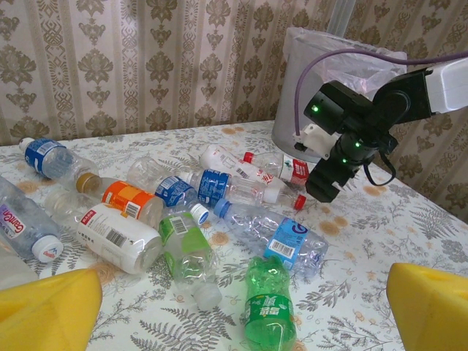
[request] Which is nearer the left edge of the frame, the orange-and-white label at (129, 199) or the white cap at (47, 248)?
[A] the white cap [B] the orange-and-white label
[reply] [A]
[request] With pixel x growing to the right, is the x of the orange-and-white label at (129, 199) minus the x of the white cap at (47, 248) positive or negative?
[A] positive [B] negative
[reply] [A]
